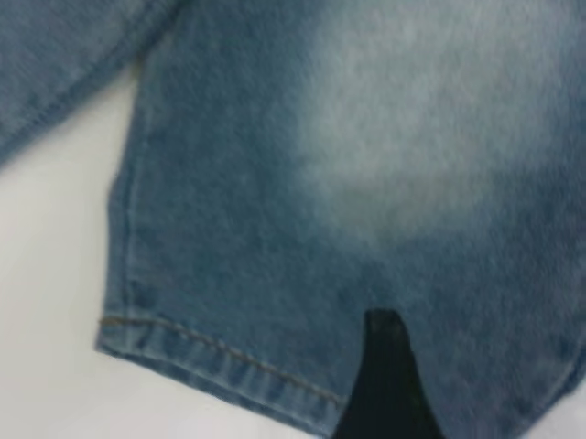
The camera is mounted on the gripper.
What distance is the leg at (275,229) from the camera at, in centimeters? A rough figure will do. Reply in plain English.
Maybe 24 cm.
Tell me the distance between the camera and point (19,402). I need it in centimeters. A rough figure will do. Reply in plain English.
The depth is 26 cm.
Can you tell if point (255,74) is more than 20 cm away from the camera? Yes or no?
Yes
depth from camera for the stitched hem at (220,352)
I need it in centimeters. A rough figure will do. Reply in plain English.
About 25 cm from the camera.
Estimate the camera's range to point (79,264). I need it in centimeters. A rough figure will do. Reply in plain English.
26 cm.
what's the real distance the stitched hem at (220,352) to the leg at (275,229)
I need it in centimeters. A rough figure will do. Reply in plain English.
Approximately 6 cm.
